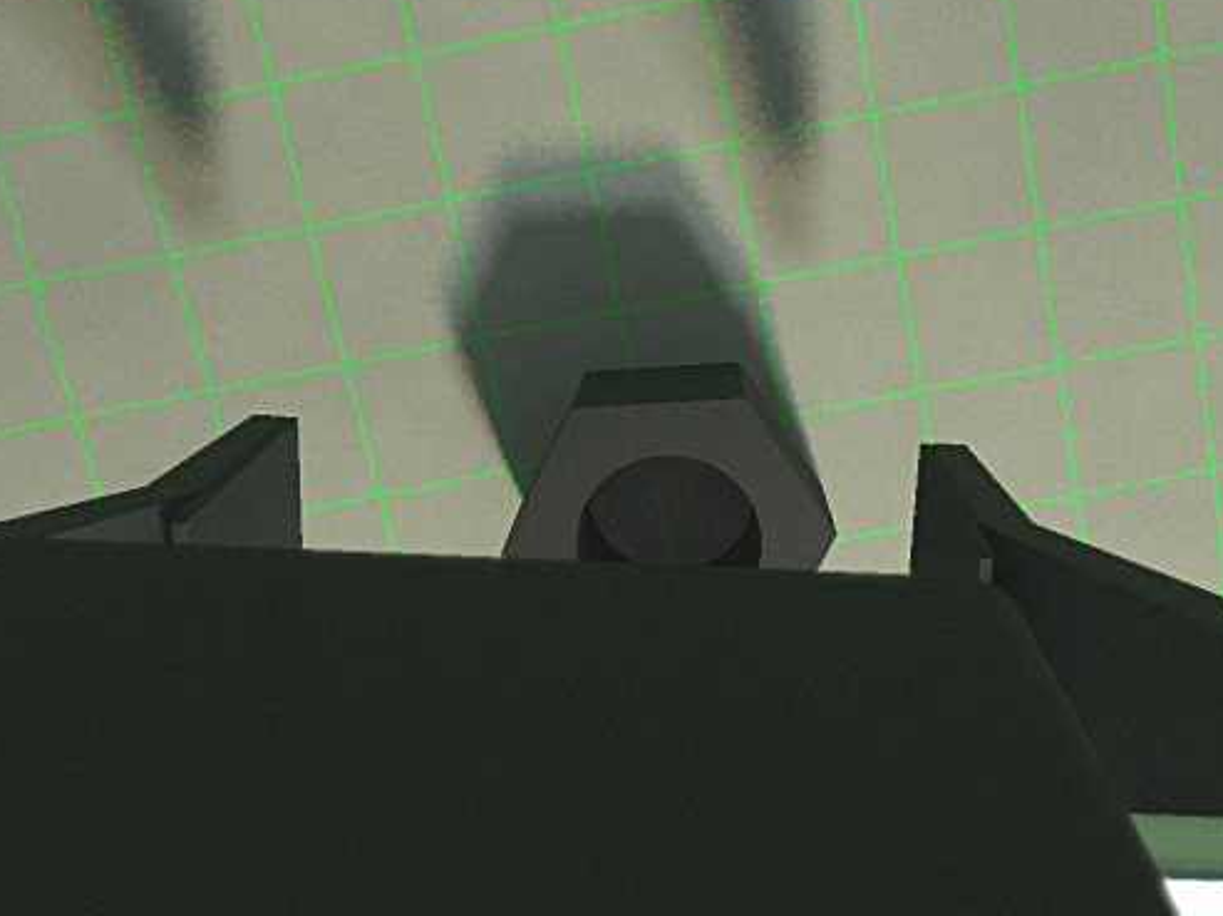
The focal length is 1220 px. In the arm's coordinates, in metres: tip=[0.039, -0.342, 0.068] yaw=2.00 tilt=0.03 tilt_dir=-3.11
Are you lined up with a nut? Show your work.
Nut: at (680, 425)
Going straight down, the gripper lands at: (622, 428)
Offset right in the picture ≈ 0.009 m
Offset up in the picture ≈ 0.007 m
Picture right, in the arm's axes = (cos(yaw), sin(yaw)) = (cos(2.00), sin(2.00)) = (-0.416, 0.909)
Picture up, in the arm's axes = (-sin(yaw), cos(yaw)) = (-0.909, -0.416)
Move = offset right × picture right + offset up × picture up = 0.009 × (-0.416, 0.909) + 0.007 × (-0.909, -0.416) = (-0.010, 0.005) m
Target = tip + move = (0.039, -0.342) + (-0.010, 0.005) = (0.029, -0.337) m
Length of the move = √((-0.010)² + 0.005²) = 0.011 m
Lined up (within 0.02 m)? 0.011 < 0.02, so yes
